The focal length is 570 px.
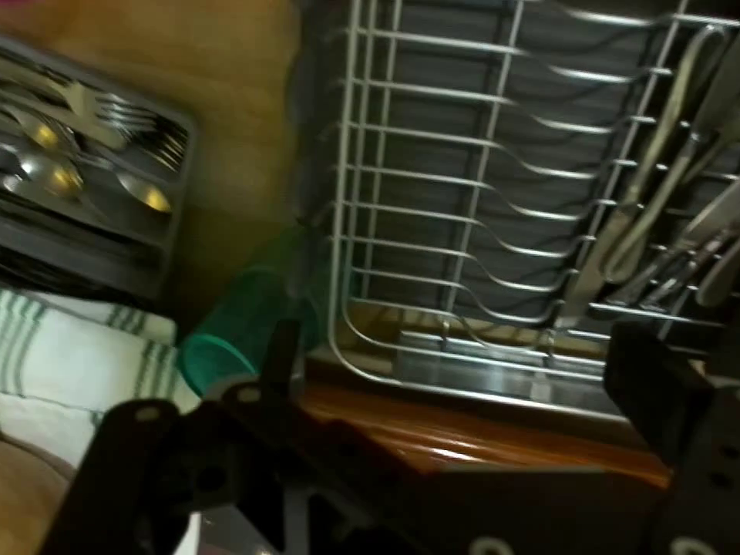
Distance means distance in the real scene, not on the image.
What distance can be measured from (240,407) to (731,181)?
399 mm

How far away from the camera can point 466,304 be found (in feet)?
1.56

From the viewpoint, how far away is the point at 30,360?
1.361ft

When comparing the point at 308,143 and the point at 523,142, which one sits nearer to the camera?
the point at 308,143

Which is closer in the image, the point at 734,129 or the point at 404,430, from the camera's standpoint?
the point at 734,129

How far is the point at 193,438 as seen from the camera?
4.25 inches

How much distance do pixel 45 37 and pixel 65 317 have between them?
0.22 m

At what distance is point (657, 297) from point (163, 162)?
0.40m

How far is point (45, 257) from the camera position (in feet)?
1.66

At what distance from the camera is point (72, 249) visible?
1.664ft

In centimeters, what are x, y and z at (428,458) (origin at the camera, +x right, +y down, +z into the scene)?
(4.5, 14.0, 43.8)

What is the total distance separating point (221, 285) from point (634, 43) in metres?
0.40

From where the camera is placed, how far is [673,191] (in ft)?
1.29

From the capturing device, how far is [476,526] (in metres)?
0.07

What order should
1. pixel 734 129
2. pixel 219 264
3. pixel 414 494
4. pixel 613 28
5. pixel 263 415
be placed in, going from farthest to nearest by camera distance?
pixel 219 264, pixel 734 129, pixel 613 28, pixel 263 415, pixel 414 494

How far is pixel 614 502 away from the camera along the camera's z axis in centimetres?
9.0

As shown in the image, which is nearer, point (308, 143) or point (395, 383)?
point (308, 143)

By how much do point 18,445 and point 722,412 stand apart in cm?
50.8

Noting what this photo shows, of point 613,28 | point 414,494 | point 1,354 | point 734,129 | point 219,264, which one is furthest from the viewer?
point 219,264

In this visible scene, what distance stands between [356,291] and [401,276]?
0.04m

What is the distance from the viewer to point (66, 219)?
507mm

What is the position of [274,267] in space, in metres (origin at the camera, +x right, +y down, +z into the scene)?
(-0.069, -0.007, 0.407)

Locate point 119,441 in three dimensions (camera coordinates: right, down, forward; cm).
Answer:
(-4.4, 2.9, 9.7)
